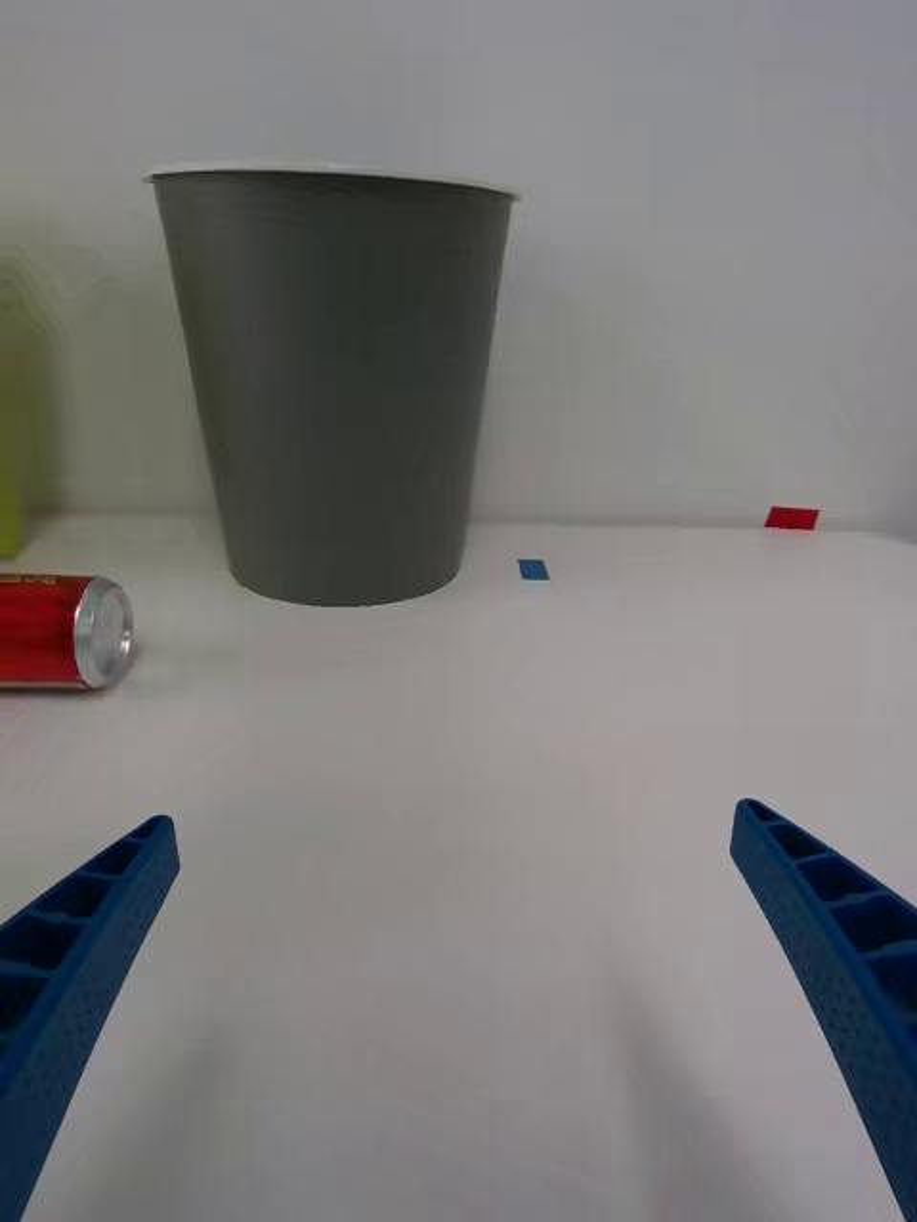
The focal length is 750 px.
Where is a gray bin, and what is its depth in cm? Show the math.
Pixel: (339, 371)
Endpoints: (319, 604), (332, 173)
Span in pixels = sqrt((332 - 319)^2 + (604 - 173)^2) = 431 px
Real span: about 22.6 cm
Distance from the camera = focal length * real span / span in pixels = 750 * 22.6 / 431 = 39.3 cm
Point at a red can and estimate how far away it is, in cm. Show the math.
Pixel: (39, 631)
Endpoints: (66, 577), (66, 686)
Span in pixels = 686 - 577 = 109 px
Real span: about 4.9 cm
Distance from the camera = focal length * real span / span in pixels = 750 * 4.9 / 109 = 33.7 cm
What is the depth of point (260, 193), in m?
0.34
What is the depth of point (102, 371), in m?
0.55
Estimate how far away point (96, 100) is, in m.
0.47
